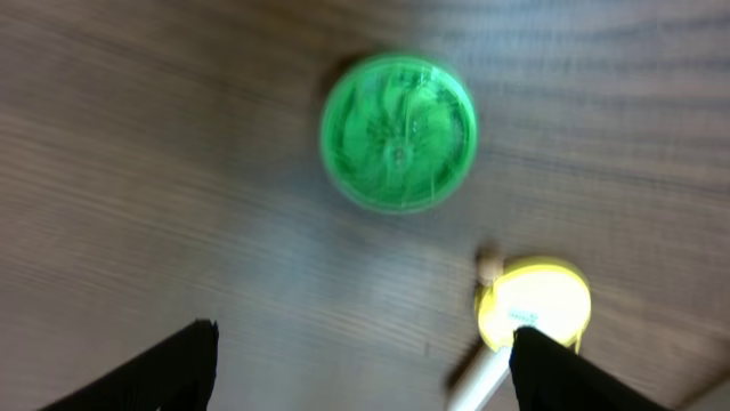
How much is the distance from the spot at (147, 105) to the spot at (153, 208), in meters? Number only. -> 0.048
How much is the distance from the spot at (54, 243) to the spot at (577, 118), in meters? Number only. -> 0.244
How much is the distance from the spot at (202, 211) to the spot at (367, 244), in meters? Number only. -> 0.077
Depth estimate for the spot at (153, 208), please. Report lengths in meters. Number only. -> 0.168
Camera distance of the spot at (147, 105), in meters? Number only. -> 0.147
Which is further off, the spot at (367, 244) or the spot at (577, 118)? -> spot at (367, 244)
